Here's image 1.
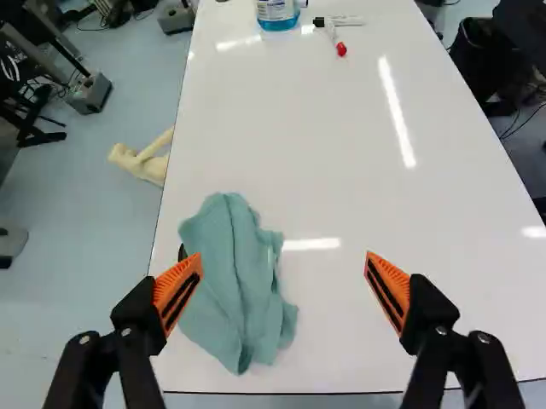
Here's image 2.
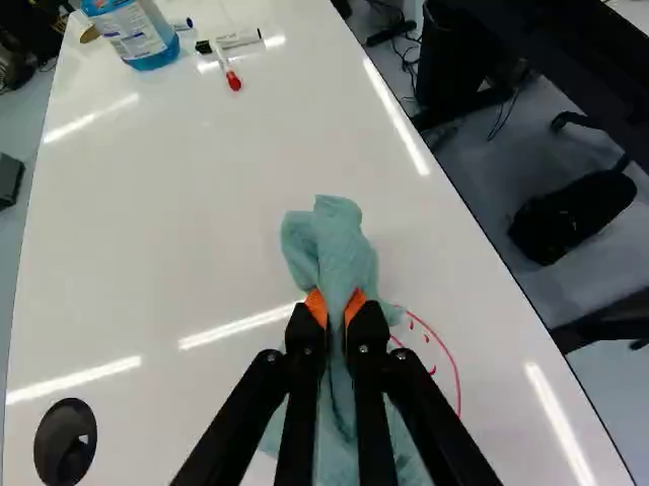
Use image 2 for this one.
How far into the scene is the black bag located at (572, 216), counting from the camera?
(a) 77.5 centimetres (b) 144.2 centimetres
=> (a) 77.5 centimetres
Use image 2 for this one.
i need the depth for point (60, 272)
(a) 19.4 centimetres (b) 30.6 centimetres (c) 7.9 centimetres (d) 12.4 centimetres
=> (b) 30.6 centimetres
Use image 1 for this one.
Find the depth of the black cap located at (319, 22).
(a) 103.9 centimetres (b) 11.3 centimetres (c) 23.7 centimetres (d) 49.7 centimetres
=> (d) 49.7 centimetres
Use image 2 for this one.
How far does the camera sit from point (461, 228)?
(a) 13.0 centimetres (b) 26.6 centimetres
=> (b) 26.6 centimetres
